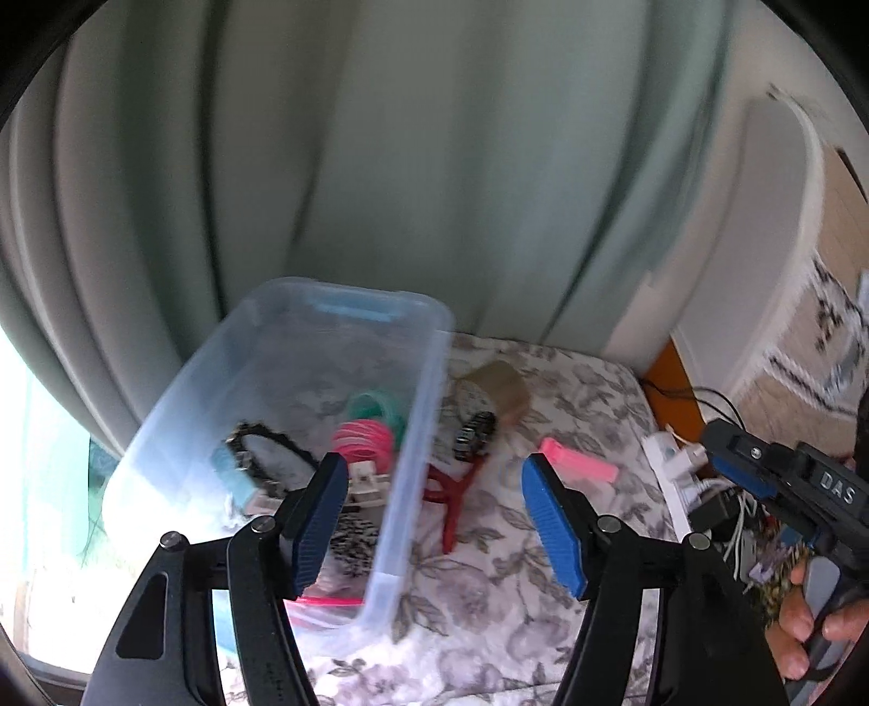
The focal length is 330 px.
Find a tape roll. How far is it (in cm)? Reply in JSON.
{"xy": [493, 388], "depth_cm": 35.8}
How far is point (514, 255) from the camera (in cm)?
39.7
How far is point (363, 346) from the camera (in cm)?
35.7
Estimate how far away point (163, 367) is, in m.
0.239
